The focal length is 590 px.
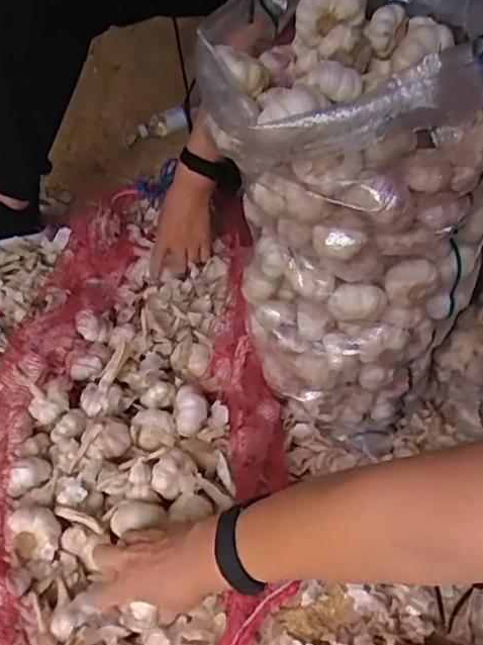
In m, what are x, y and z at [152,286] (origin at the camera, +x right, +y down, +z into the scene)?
(-0.140, -0.056, 0.925)

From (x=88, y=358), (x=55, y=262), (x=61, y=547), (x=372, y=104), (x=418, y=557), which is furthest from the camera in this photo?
(x=55, y=262)

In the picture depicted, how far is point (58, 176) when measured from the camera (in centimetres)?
130.0

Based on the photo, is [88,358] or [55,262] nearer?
[88,358]

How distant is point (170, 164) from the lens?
1.050 meters

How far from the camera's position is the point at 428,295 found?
64.5 centimetres

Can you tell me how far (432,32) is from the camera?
1.907 feet

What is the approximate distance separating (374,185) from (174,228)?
17.79 inches

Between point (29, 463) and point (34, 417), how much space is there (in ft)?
0.256

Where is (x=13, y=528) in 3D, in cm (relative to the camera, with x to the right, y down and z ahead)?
(-24.5, 22.1, 63.9)

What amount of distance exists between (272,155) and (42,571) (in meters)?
0.488

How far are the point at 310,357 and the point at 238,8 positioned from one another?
1.239ft

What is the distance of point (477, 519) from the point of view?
311 mm

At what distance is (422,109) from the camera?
1.587 feet

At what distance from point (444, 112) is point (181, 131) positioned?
103.4 cm

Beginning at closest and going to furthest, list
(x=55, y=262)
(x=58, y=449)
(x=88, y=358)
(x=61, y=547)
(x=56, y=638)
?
(x=56, y=638) → (x=61, y=547) → (x=58, y=449) → (x=88, y=358) → (x=55, y=262)

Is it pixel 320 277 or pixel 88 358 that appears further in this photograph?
pixel 88 358

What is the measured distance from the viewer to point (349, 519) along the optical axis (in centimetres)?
37.1

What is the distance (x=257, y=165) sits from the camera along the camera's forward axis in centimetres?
56.0

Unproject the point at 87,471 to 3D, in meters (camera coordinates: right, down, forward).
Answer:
(-0.177, 0.172, 0.684)

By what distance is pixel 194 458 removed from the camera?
724 mm

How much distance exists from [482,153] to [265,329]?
308mm

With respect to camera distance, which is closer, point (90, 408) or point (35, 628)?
point (35, 628)
